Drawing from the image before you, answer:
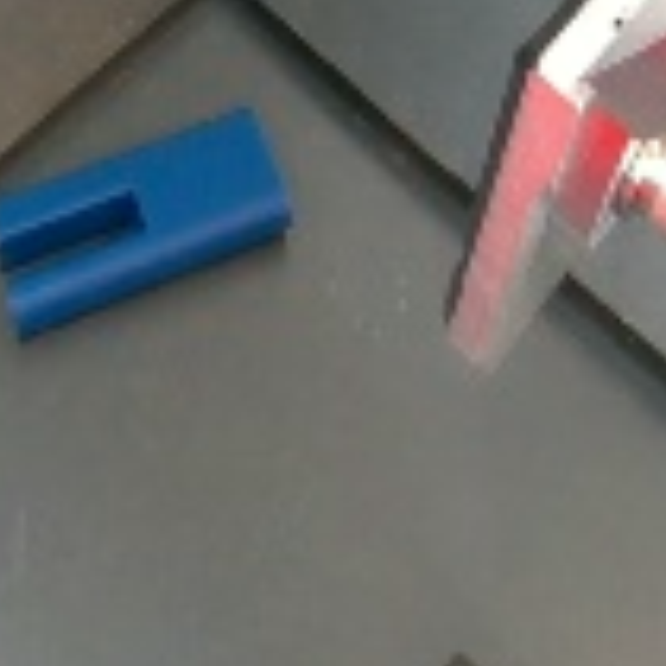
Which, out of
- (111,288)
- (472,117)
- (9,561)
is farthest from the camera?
(472,117)

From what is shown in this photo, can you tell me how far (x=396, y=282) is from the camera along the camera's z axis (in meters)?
0.35

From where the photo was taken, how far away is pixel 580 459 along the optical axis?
333 millimetres

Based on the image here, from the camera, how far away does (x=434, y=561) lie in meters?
0.31

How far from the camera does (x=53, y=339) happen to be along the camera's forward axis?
32.7cm

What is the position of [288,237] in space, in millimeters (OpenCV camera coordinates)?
(-17, -26, 358)

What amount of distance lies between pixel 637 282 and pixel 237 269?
0.13 meters

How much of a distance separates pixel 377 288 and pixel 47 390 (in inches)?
4.58

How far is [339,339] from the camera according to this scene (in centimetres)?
34.1

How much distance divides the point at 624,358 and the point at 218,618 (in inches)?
6.03

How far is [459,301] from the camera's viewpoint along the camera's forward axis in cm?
13.4

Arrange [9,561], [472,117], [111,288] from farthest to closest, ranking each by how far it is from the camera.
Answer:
1. [472,117]
2. [111,288]
3. [9,561]

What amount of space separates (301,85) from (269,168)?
0.05 m

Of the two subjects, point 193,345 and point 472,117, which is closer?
point 193,345

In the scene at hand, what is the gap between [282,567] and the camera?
0.30 meters

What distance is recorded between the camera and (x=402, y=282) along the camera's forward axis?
354 millimetres

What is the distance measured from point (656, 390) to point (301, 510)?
124 mm

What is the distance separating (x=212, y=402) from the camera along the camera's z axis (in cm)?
32.4

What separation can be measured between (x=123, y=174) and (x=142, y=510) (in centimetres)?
9.1

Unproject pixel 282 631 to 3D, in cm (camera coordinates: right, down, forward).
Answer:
(-1.6, 6.5, 29.5)

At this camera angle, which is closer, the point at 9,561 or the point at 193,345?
the point at 9,561

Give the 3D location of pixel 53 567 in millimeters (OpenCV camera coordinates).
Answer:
(-84, 53, 294)

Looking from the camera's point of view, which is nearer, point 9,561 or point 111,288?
point 9,561
